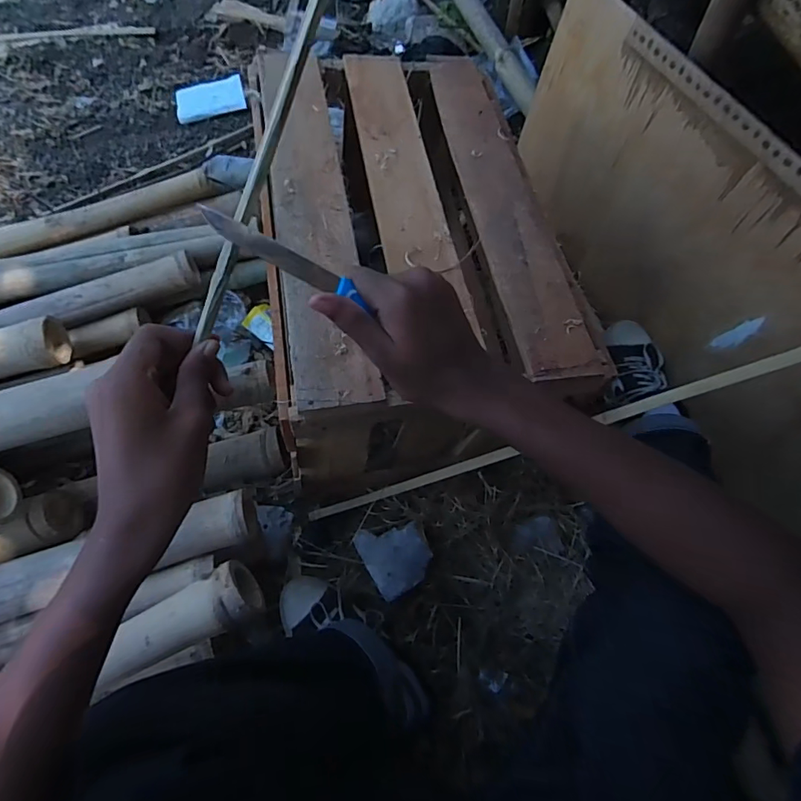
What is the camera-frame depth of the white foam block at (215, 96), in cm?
126.3
